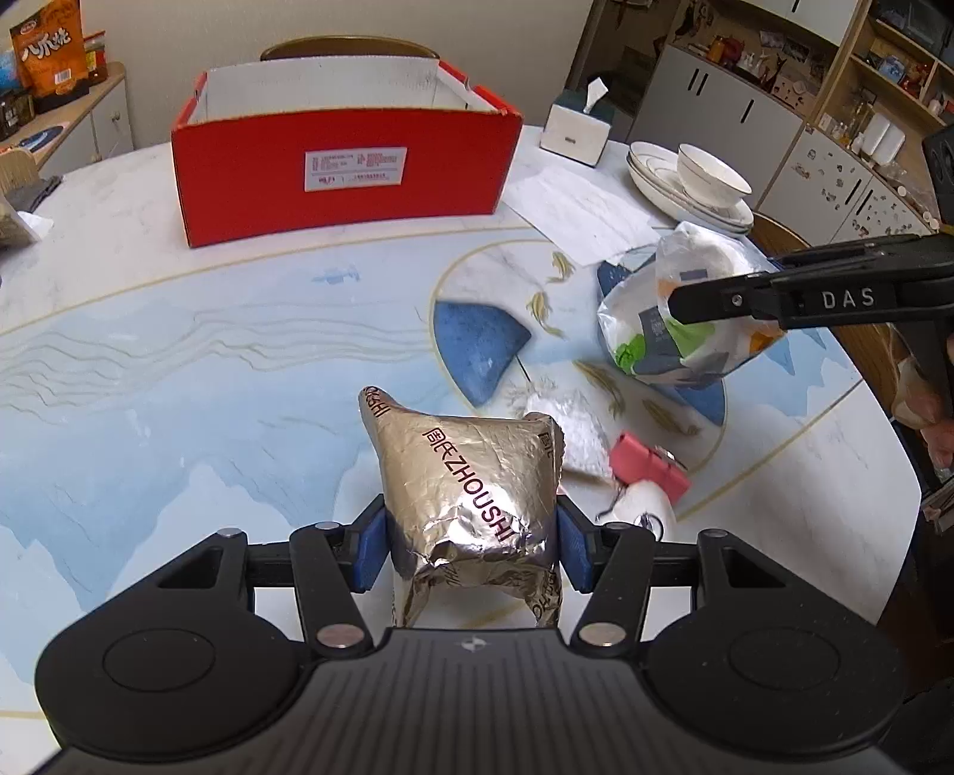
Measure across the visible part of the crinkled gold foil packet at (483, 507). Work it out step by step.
True span: about 5.2 cm
Opposite edges: (386, 507), (554, 508)
Span in pixels = sqrt((554 - 386)^2 + (508 - 507)^2) = 168 px
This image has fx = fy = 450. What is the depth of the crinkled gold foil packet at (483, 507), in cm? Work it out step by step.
Depth = focal length * true span / span in pixels = 450 * 5.2 / 168 = 13.9 cm
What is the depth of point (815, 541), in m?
0.26
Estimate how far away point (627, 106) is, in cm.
224.8
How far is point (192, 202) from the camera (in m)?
0.27
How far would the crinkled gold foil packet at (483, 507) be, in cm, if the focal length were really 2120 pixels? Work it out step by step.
Depth = focal length * true span / span in pixels = 2120 * 5.2 / 168 = 65.6 cm
